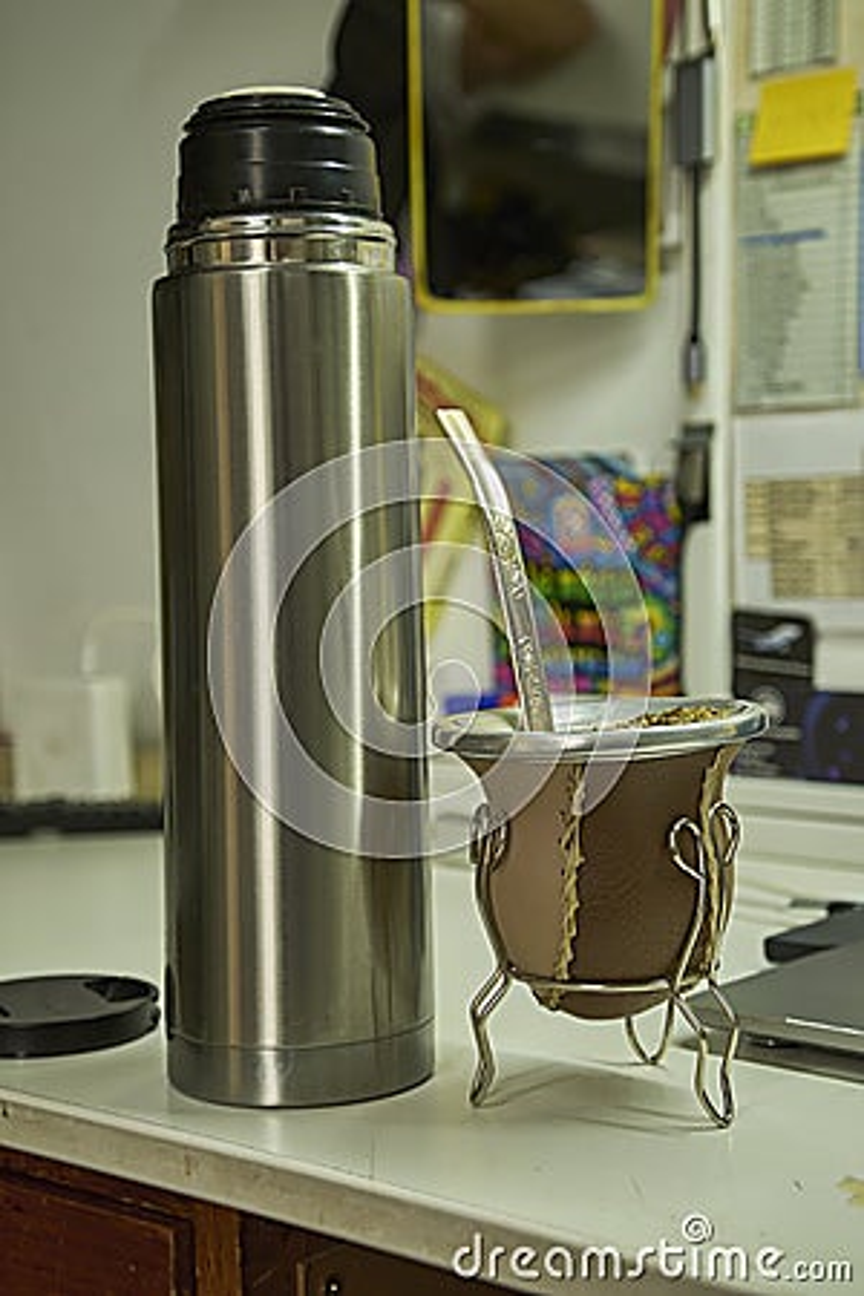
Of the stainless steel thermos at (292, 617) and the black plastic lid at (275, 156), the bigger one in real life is the stainless steel thermos.
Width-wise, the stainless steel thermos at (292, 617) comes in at 8cm.
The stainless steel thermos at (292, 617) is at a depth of 99cm.
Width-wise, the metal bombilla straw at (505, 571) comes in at 1cm.
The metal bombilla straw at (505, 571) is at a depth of 99cm.
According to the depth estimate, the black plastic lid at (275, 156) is 99cm from the camera.
